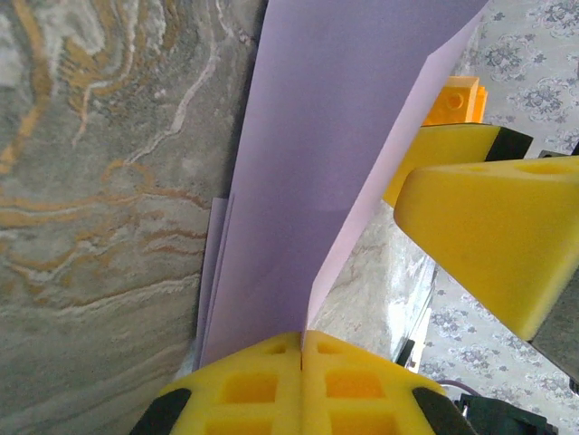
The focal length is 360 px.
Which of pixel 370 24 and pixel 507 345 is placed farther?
pixel 507 345

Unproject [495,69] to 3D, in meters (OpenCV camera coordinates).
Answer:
(0.303, -0.224, 0.529)

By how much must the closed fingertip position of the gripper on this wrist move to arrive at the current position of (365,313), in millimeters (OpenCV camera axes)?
(45, 27, 137)

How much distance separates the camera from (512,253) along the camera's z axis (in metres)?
0.07

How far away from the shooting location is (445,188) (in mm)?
80

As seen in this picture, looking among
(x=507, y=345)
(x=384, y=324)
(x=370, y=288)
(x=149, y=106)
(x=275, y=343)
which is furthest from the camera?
(x=507, y=345)

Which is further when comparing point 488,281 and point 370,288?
point 370,288

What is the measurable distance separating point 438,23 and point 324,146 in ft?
0.12

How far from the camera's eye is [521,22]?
1.642 ft

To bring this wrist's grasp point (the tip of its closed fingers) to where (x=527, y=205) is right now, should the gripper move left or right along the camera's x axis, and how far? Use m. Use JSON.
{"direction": "right", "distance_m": 0.045}

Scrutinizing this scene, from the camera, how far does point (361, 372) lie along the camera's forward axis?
70 mm

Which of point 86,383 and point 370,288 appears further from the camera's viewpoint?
point 370,288

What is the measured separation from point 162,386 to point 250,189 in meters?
0.05

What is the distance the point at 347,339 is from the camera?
0.20 meters

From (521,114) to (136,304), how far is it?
24.19 inches

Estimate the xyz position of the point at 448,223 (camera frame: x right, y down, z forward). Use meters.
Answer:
(0.035, 0.001, 0.080)

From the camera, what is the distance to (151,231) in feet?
0.22

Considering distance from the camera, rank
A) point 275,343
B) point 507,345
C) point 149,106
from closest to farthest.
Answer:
point 149,106 → point 275,343 → point 507,345

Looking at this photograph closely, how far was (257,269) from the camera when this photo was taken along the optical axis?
8.5 cm

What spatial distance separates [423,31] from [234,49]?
0.04m

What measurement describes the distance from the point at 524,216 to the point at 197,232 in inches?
2.66

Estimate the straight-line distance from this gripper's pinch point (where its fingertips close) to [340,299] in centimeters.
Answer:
8.7

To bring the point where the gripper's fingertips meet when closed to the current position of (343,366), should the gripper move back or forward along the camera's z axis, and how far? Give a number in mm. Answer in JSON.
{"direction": "back", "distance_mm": 23}

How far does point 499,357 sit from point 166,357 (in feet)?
2.31

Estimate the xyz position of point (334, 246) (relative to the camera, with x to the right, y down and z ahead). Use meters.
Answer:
(0.010, 0.007, 0.086)

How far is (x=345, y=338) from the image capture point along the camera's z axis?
0.20 metres

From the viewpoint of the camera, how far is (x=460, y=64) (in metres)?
0.36
